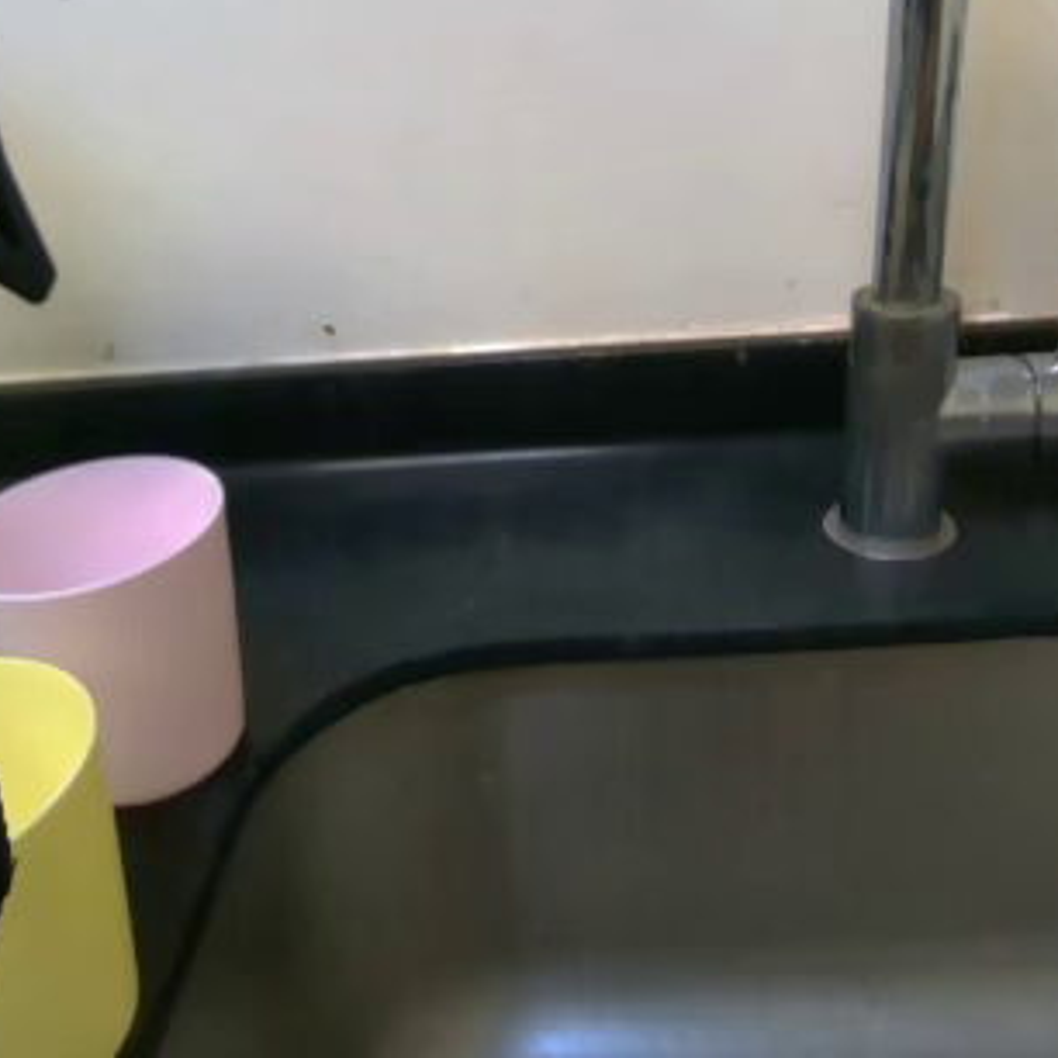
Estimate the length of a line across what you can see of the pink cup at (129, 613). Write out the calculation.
True size ≈ 9.8 cm
Endpoints: (50, 476), (216, 763)
Apparent size = √((216 - 50)² + (763 - 476)²) = 332 px
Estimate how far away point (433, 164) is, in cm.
47.3
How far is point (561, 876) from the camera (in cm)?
33.8
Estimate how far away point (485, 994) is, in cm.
30.3
